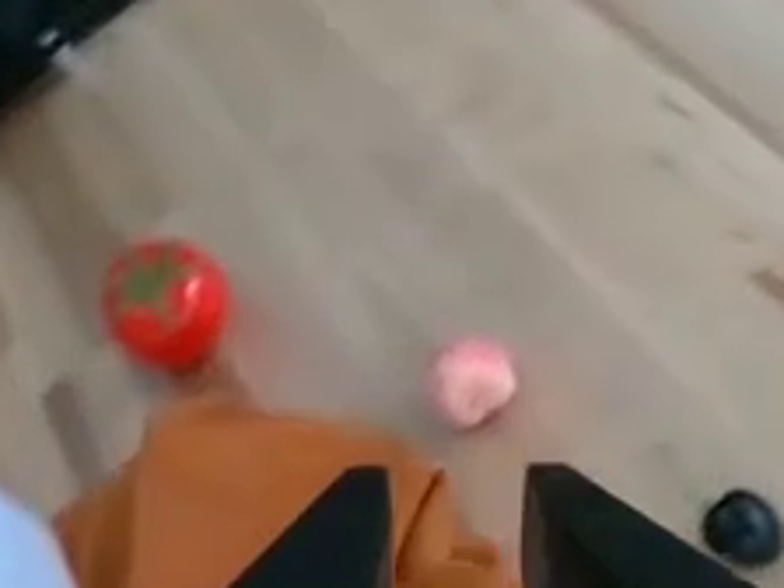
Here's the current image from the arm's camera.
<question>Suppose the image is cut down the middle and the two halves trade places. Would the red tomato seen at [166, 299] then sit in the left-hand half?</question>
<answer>No</answer>
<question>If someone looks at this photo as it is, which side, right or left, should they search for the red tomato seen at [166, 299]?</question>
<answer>Left</answer>
